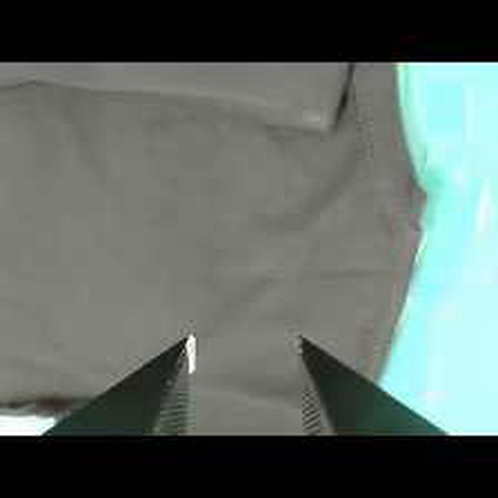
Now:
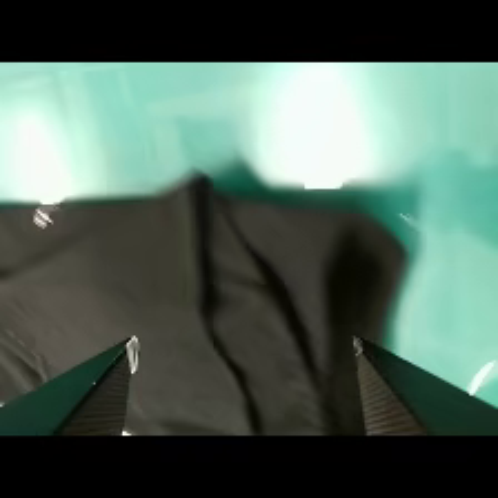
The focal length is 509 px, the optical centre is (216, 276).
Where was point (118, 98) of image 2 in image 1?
out of view
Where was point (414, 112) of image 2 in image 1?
out of view
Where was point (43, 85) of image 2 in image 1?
out of view
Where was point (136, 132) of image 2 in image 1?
out of view
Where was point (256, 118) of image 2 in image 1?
out of view
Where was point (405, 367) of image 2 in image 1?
on the gripper
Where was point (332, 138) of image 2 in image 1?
out of view
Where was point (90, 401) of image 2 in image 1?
on the gripper
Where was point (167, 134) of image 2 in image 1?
out of view
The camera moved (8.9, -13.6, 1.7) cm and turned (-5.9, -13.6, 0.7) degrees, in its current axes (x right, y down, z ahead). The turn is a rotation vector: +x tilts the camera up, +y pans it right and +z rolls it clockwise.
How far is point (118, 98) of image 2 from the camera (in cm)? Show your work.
Same point in image 1: out of view, so can't triangulate
Depth by eye ≈ 27.2 cm
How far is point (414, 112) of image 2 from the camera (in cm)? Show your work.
Same point in image 1: out of view, so can't triangulate
Depth by eye ≈ 20.0 cm
